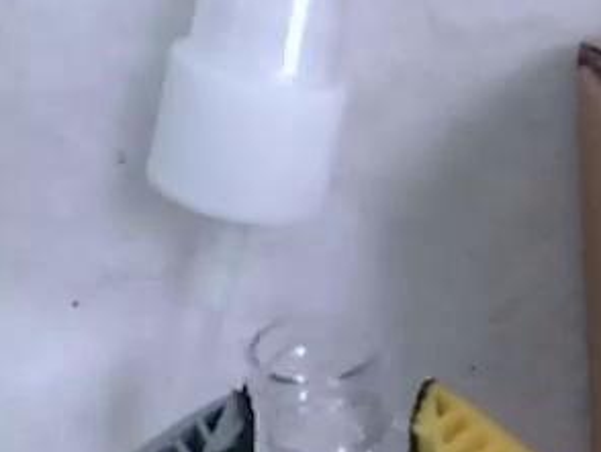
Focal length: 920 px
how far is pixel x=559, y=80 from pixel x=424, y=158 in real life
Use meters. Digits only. 0.02
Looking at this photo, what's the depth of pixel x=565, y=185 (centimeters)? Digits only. 13
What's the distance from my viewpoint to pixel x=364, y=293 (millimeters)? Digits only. 140
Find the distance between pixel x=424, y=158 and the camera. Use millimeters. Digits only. 130
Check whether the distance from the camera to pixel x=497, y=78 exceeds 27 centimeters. No
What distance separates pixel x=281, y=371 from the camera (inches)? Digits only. 6
